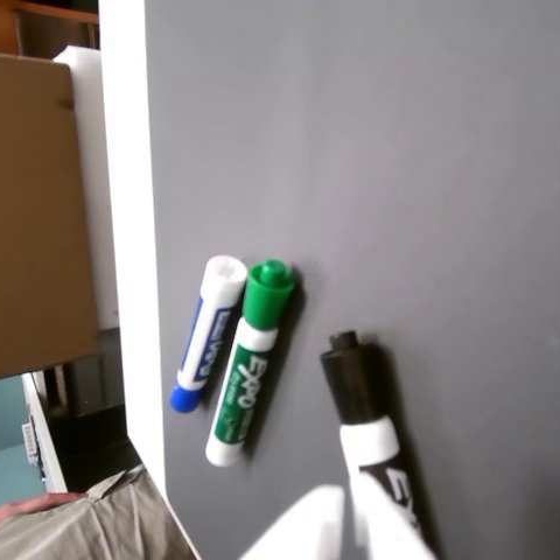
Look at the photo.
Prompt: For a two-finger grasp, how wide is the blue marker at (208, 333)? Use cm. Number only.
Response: 1.7

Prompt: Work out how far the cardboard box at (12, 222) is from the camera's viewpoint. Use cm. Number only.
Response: 54.4

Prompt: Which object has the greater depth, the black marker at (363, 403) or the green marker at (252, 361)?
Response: green marker

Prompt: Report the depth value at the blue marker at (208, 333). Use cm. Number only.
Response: 20.2

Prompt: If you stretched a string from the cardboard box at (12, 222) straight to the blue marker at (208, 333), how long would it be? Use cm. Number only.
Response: 50.6

